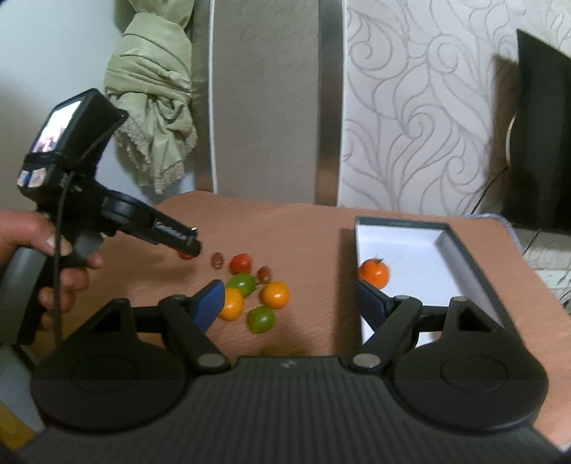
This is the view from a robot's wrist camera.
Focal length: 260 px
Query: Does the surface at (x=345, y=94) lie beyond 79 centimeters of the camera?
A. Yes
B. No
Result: B
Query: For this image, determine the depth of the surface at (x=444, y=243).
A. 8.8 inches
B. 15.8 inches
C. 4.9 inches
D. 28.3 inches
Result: B
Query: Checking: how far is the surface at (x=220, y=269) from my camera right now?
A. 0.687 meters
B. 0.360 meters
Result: B
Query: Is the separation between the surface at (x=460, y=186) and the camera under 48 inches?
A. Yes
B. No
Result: A
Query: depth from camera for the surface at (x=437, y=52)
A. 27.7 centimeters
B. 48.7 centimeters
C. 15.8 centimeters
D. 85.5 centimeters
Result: B
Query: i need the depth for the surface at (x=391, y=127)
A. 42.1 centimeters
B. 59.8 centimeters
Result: B
